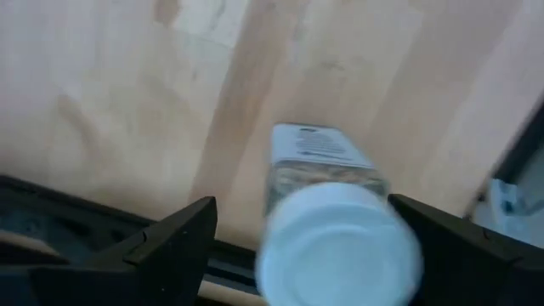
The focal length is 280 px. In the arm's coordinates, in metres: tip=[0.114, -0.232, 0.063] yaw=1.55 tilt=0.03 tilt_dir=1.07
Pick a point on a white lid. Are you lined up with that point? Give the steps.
White lid: pixel (335, 238)
Going straight down, the gripper lands at: (299, 203)
Error right in the image: about 0.004 m
Error up in the image: about 0.014 m, after correcting for the viewing angle (in raw pixels, the point is below the landing spot)
Image right, in the arm's axes = (cos(yaw), sin(yaw)) = (cos(1.55), sin(1.55)) = (0.021, 1.000)
Image up, in the arm's axes = (-sin(yaw), cos(yaw)) = (-1.000, 0.021)
Move = error right * image right + error up * image up = 0.004 * (0.021, 1.000) + 0.014 * (-1.000, 0.021) = (-0.014, 0.004) m
Goal = tip + move = (0.114, -0.232) + (-0.014, 0.004) = (0.100, -0.228) m
Length of the move = sqrt((-0.014)^2 + 0.004^2) = 0.015 m
Lined up (within 0.02 m)? 0.015 < 0.02, so yes
